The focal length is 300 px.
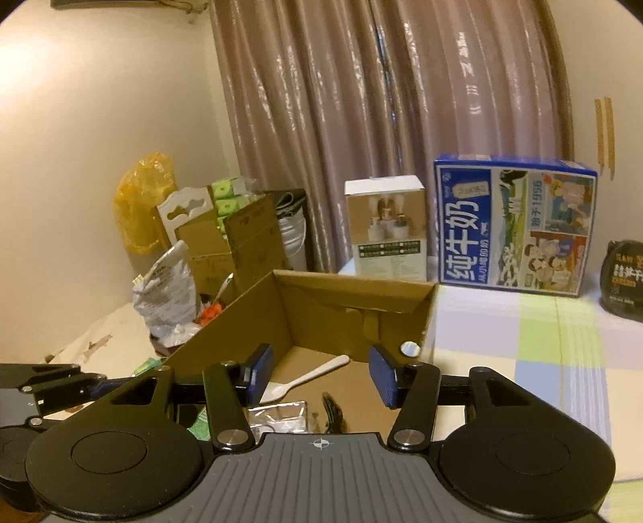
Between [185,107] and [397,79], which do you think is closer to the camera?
[397,79]

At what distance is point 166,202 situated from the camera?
1.200 meters

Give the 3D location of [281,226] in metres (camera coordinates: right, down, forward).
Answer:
(-0.185, -0.245, 1.425)

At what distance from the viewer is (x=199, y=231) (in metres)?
1.051

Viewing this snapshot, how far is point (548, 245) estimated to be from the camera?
0.384m

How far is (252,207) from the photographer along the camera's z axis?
46.35 inches

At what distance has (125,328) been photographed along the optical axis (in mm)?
1136

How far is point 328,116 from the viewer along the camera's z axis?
135.5cm

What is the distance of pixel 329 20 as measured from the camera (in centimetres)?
109.6

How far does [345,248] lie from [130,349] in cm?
120.4

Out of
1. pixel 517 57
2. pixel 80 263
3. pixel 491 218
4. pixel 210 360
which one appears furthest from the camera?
pixel 80 263

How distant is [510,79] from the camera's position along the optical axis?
2.900ft

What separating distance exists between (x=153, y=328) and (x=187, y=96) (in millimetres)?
1422

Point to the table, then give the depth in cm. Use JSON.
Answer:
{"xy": [523, 342], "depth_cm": 35.2}

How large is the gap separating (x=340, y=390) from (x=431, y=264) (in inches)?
11.82

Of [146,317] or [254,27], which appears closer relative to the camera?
[146,317]

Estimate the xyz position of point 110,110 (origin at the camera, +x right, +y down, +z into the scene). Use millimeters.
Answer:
(-1088, -867, 1093)

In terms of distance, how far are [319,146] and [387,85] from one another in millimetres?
489
